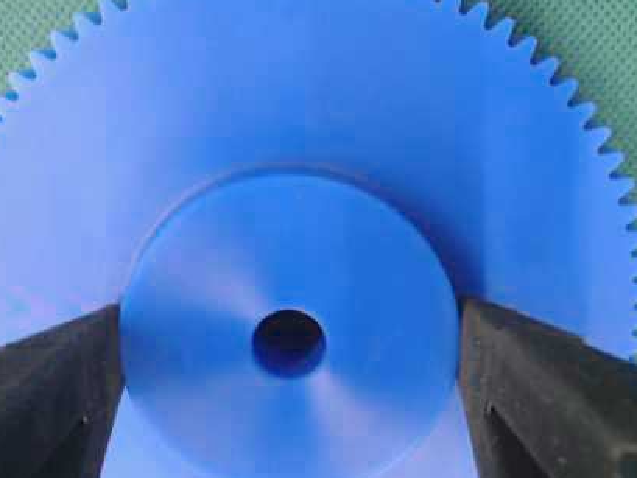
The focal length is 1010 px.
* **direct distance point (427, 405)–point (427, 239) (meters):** 0.026
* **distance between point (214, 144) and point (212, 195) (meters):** 0.010
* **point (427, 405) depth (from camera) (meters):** 0.158
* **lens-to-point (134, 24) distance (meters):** 0.154
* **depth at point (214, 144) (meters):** 0.157
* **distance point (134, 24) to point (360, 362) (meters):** 0.062
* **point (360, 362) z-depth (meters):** 0.157
